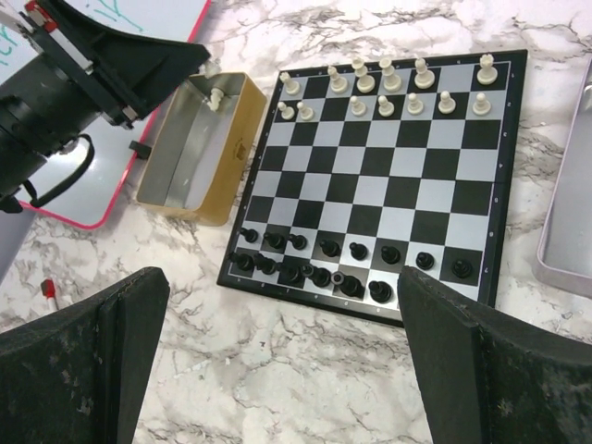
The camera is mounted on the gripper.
How far off is the point at (x=347, y=400) from the point at (x=438, y=185) in centimeters? Round it.
22cm.

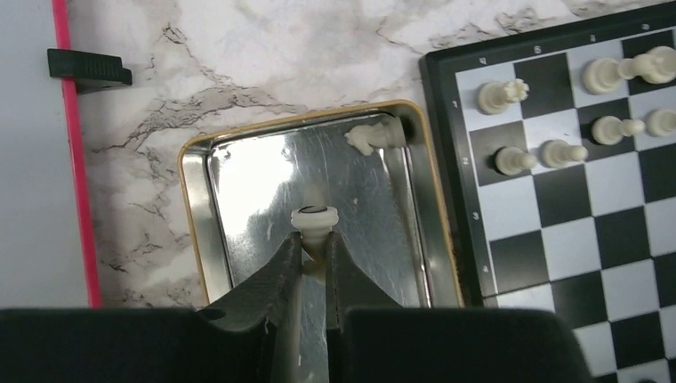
How far off is the point at (x=575, y=234) from the point at (x=269, y=53) in centimeters? Round it.
21cm.

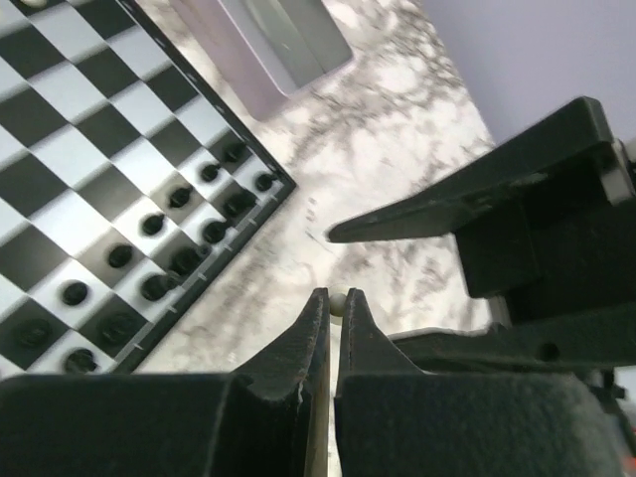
How far off is the point at (x=633, y=149) from the point at (x=203, y=226) in centimeters? Round it.
28cm.

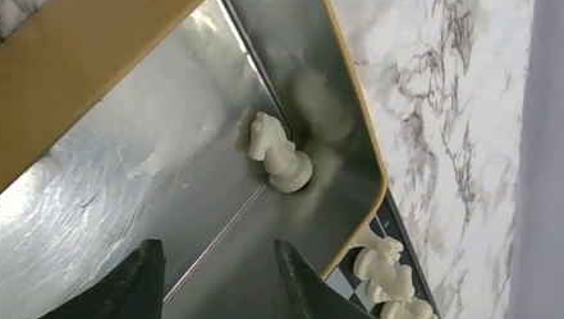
How far off is the point at (x=335, y=69) from the point at (x=120, y=220) in centimeters? Round it.
9cm.

